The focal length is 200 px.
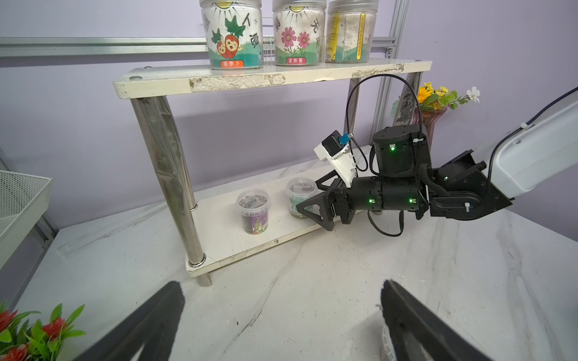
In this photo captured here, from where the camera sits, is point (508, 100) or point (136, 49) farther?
point (508, 100)

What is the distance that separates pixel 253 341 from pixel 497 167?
405 millimetres

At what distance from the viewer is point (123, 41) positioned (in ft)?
1.479

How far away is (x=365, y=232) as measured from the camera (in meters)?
0.502

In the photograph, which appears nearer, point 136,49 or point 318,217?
point 318,217

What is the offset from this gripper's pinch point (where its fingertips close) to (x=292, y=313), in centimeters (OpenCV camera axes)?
(1.4, 17.1, 25.7)

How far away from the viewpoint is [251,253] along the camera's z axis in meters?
0.392

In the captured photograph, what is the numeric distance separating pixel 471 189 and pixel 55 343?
0.526 metres

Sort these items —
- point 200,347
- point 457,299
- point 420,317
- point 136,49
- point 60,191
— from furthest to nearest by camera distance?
point 60,191
point 136,49
point 457,299
point 200,347
point 420,317

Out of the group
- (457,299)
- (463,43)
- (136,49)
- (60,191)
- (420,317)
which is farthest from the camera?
(463,43)

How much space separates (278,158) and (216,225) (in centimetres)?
41.0

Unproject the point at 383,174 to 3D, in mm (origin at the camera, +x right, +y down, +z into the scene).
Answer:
(160, -5, 326)

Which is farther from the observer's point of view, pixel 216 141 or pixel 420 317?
pixel 216 141

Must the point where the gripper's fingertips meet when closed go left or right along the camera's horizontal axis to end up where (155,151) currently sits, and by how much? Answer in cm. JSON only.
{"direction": "left", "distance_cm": 15.8}

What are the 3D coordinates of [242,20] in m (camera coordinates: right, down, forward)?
(-0.054, -0.190, 0.261)

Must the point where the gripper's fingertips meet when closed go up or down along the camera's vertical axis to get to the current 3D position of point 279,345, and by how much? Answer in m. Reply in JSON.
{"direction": "down", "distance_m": 0.194}

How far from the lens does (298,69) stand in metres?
0.287

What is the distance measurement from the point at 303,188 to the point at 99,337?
423 millimetres

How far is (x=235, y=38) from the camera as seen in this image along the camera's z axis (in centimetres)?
26.8

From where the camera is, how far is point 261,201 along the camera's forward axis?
16.08 inches

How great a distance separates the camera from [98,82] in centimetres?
47.5

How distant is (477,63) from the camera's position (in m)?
0.583

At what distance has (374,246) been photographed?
46.7 cm

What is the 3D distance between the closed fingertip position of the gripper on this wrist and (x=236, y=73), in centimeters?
23.6

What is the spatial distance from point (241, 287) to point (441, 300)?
36.9cm

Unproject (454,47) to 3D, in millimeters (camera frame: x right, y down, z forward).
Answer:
(520, -374, 619)

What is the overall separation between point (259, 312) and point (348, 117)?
1.632 ft
